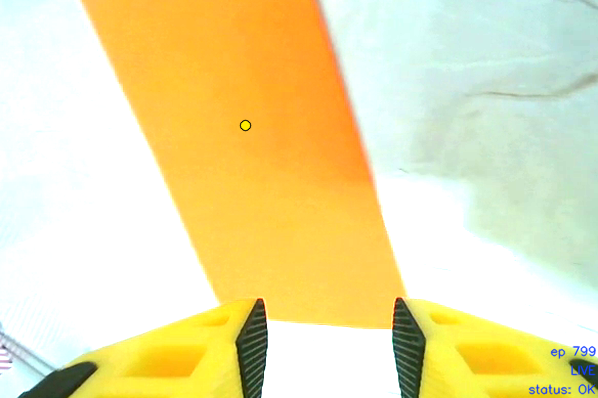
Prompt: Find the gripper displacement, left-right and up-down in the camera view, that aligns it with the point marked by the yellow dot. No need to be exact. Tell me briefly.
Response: Shift it 3 cm left and 2 cm up.

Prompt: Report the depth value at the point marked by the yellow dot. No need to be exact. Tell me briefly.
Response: The camera is 14 cm from the point marked by the yellow dot.

